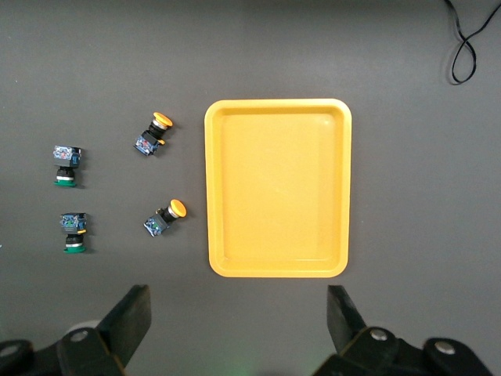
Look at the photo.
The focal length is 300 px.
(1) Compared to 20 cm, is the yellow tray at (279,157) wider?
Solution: yep
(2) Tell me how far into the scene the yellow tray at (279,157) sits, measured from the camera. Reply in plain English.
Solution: Depth: 58.0 cm.
